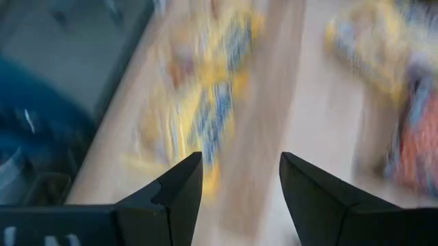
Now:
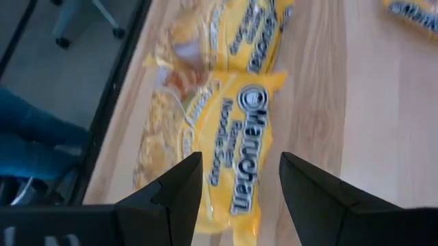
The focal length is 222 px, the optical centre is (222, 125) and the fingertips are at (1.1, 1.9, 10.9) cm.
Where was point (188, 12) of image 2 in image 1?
[186, 23]
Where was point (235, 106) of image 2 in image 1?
[210, 94]
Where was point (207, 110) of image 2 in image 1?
[190, 95]
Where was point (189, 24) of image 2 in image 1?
[186, 32]
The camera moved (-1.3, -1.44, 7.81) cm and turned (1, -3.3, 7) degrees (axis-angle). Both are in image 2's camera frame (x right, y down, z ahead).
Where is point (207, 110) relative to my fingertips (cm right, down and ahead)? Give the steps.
In image 1: (190, 95)
Lens distortion: small
Corrected for the turn = (190, 95) rotated by (-1, 3.3, -7) degrees = (200, 102)
Shift in y = 102 − 110 = -8 px, too small to triangulate
Depth by eye ≈ 17.9 cm
Right of the camera = (x − centre x) × depth / focal length = (207 − 222) × 17.9 / 222 = -1.2 cm
Down from the camera = (y − centre y) × depth / focal length = (110 − 125) × 17.9 / 222 = -1.2 cm
Offset = (right, down, depth) − fingertips = (-1.2, -1.2, 17.9) − (1.1, 1.9, 10.9) = (-2.3, -3.1, 7.0) cm
If I closed now, would that point be between the fingertips? no
